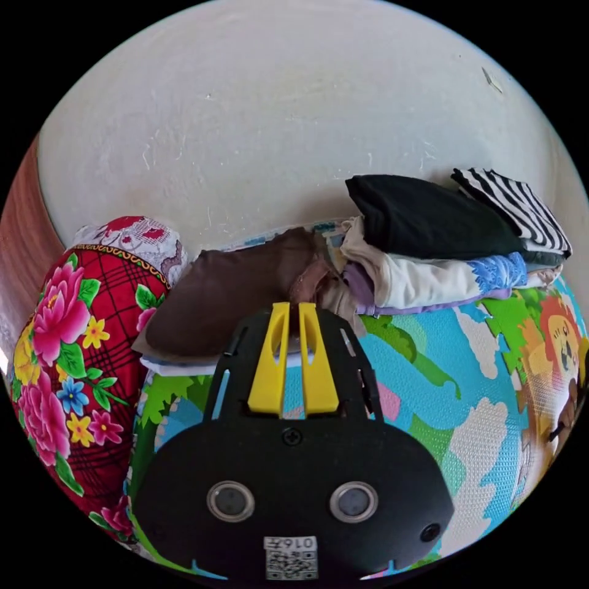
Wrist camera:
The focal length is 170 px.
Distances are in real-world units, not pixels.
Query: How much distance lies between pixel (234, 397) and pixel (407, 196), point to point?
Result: 0.490 meters
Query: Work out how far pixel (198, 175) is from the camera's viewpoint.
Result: 0.400 meters
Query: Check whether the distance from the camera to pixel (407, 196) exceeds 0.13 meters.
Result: yep
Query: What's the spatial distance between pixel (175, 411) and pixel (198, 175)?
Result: 0.629 meters
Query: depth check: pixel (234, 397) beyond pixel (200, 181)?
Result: nope
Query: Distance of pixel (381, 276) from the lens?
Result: 0.284 meters
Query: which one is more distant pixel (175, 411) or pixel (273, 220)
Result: pixel (273, 220)
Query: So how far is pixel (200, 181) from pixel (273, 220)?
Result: 0.283 meters
